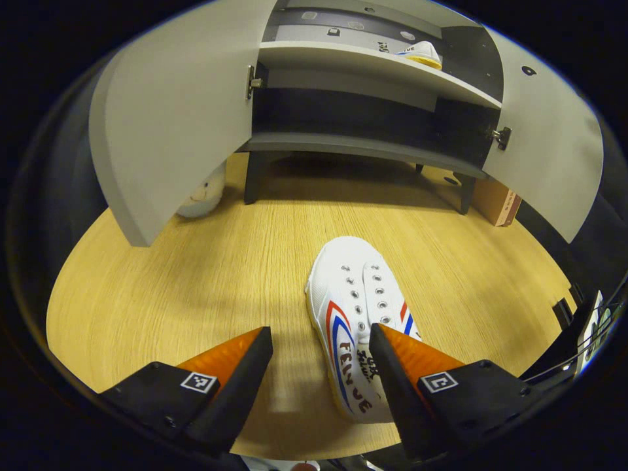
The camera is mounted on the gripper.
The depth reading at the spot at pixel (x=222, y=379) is 3 inches.
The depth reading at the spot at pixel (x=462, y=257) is 12 inches.
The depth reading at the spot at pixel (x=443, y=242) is 13 inches.
